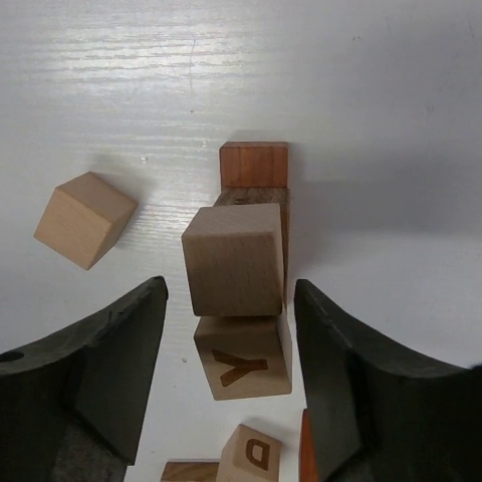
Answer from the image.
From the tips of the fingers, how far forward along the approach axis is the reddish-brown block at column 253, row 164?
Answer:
~5.4 centimeters
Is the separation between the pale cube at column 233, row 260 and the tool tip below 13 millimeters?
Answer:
Nope
